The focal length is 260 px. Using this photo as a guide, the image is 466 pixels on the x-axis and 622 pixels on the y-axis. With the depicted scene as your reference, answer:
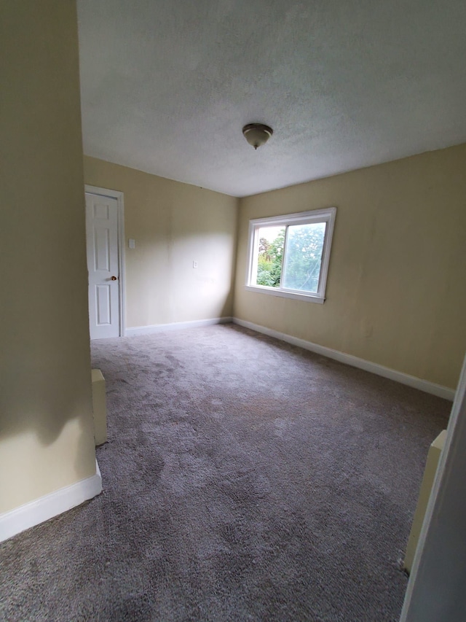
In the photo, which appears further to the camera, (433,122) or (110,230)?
(110,230)

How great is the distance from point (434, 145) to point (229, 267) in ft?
10.7

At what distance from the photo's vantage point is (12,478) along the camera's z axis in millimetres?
1085

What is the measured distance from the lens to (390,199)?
113 inches

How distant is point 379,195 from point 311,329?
1875 millimetres

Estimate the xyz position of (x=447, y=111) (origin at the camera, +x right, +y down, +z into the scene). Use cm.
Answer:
(160, -149, 193)

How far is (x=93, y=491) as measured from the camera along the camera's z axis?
1.31m

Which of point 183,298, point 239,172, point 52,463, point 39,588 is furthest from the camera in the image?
point 183,298

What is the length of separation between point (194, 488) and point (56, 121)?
1.79m

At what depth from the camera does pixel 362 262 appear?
3.16 meters

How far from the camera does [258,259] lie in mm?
4727

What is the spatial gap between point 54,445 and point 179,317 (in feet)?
11.0

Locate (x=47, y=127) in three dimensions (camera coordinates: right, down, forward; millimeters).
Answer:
(-699, -689, 974)

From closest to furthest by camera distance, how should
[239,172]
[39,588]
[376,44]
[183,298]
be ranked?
[39,588]
[376,44]
[239,172]
[183,298]

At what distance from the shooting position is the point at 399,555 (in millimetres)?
1133

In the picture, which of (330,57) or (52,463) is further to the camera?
(330,57)

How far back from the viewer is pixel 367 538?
3.93 ft

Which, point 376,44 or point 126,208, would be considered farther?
point 126,208

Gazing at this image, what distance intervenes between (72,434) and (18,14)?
5.30 ft

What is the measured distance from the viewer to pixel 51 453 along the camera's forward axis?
1163mm

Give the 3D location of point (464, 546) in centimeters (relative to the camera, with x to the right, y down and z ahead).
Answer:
(37, 38, 41)

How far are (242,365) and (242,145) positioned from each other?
239 centimetres

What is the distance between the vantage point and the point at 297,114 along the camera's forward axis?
6.81 ft
